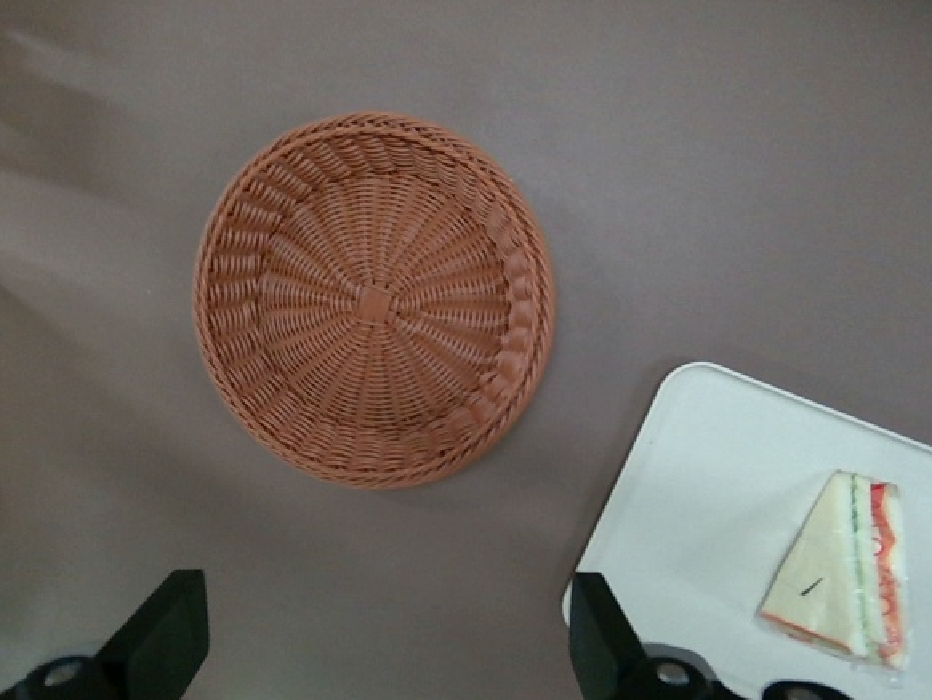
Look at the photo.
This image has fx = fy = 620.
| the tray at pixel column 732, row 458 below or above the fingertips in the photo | above |
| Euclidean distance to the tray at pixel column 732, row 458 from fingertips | 43 cm |
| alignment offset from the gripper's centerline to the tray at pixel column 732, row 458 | right: 26 cm and down: 7 cm |
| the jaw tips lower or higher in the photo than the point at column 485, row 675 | higher |
